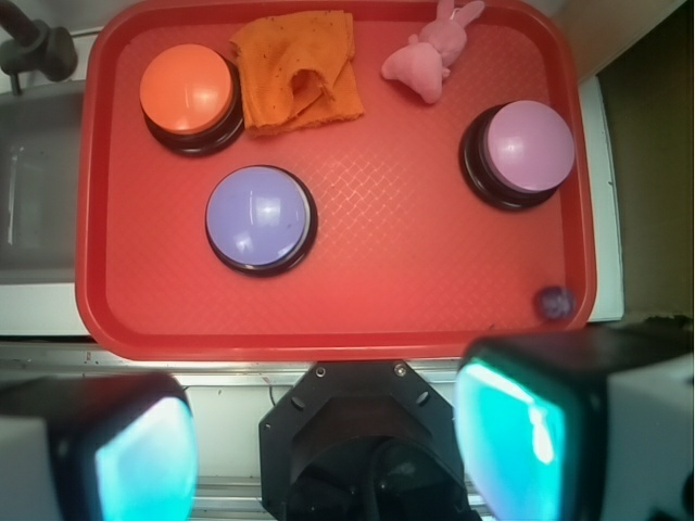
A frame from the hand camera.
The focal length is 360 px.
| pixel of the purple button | (258, 215) |
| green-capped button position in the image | not visible |
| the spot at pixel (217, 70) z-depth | 10.4 in |
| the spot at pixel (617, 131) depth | 11.4 in |
